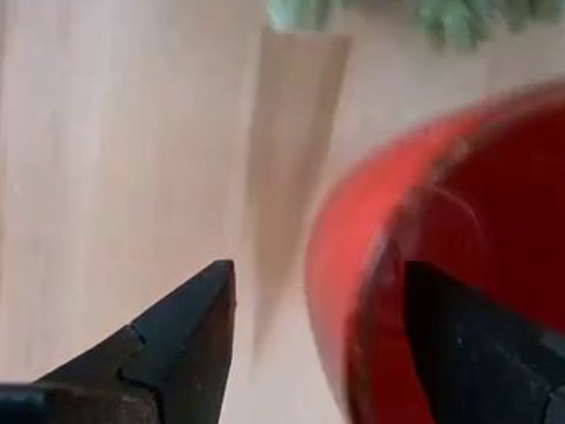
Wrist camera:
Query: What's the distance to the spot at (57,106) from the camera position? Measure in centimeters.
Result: approximately 17.0 cm
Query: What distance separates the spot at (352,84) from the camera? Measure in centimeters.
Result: approximately 18.0 cm
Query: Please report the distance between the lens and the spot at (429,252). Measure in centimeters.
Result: approximately 17.4 cm
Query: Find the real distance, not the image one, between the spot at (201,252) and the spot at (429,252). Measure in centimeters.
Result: approximately 7.8 cm
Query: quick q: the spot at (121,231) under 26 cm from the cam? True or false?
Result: true
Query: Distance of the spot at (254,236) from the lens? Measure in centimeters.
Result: approximately 18.1 cm
